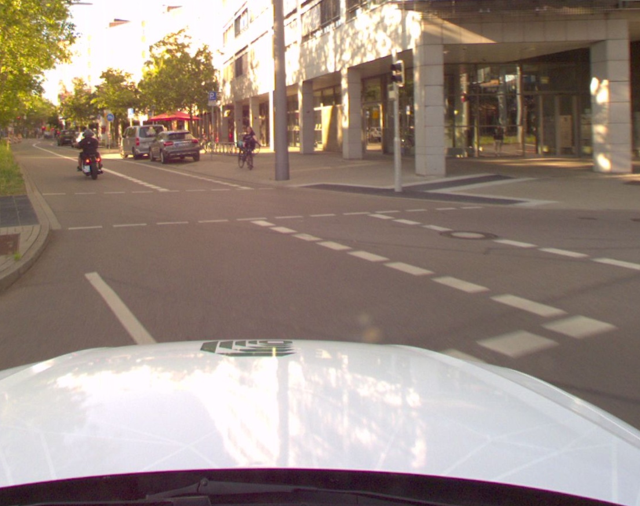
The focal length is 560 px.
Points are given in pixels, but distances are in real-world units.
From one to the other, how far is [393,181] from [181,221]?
7672 millimetres

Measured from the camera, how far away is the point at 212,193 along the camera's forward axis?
11.3 metres

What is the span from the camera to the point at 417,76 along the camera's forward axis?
1690 centimetres

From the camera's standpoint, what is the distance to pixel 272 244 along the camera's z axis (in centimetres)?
648

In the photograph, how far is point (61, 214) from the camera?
824cm

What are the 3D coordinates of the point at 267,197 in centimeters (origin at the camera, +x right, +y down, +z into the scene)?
(-104, -104, 1091)

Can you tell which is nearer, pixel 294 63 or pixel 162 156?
pixel 162 156

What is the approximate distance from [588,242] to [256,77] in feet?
105

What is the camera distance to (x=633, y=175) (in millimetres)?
15173

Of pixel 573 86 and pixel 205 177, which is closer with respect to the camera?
pixel 205 177

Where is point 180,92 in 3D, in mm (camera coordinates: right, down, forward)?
(-10316, -11522, 39407)

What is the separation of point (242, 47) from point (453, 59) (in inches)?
847

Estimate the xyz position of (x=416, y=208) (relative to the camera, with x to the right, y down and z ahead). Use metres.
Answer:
(1.56, -0.77, 9.78)

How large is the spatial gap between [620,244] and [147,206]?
6.72 metres

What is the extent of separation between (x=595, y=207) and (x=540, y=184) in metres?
3.51

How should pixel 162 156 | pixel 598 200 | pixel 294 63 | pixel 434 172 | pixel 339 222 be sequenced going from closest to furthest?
pixel 339 222 → pixel 598 200 → pixel 434 172 → pixel 162 156 → pixel 294 63

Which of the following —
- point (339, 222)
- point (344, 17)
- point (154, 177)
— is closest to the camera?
point (339, 222)

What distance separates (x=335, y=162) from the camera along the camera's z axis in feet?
62.9

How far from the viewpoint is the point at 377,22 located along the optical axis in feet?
61.8

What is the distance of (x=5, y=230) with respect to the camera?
260 inches

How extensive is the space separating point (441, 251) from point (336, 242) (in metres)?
1.11

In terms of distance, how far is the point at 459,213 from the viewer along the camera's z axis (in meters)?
9.40

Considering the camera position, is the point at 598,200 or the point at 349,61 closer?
the point at 598,200
